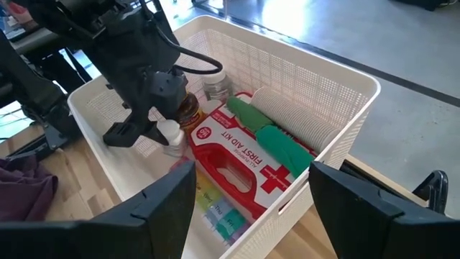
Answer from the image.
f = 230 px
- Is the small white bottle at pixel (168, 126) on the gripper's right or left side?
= left
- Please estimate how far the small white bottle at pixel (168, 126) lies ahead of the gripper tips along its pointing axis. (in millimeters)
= 316
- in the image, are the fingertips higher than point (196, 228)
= yes
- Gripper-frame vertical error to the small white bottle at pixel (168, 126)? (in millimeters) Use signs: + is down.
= 97
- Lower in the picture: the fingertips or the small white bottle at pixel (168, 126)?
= the fingertips
